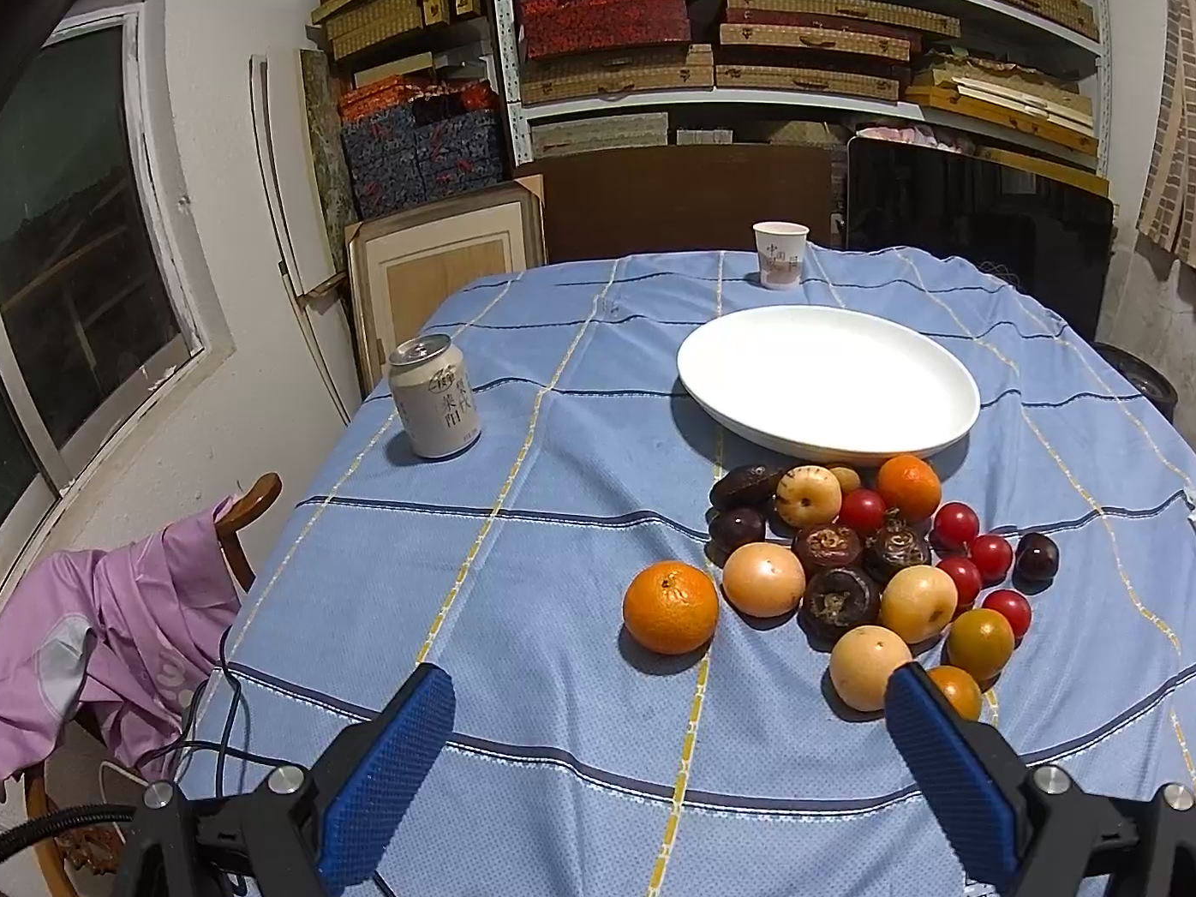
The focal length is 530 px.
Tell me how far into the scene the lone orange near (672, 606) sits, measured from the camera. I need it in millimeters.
244 mm
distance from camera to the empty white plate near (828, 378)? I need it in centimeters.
44.6 cm
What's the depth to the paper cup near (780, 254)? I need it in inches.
23.6 in
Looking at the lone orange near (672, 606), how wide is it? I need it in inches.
1.9 in
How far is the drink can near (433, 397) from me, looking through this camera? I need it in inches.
14.4 in
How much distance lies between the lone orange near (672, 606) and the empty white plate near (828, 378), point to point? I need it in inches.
11.8 in
